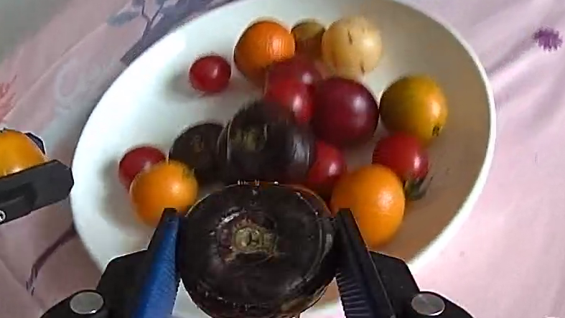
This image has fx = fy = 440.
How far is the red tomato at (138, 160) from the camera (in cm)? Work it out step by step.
True span ≈ 2.9 cm
Opposite edges: (118, 176), (156, 147)
Span in pixels = √((156 - 118)² + (176 - 147)²) = 48 px
Distance from the camera = focal length · true span / span in pixels = 440 · 2.9 / 48 = 26.6 cm
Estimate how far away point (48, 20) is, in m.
0.515
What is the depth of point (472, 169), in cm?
19.2
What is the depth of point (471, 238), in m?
0.199
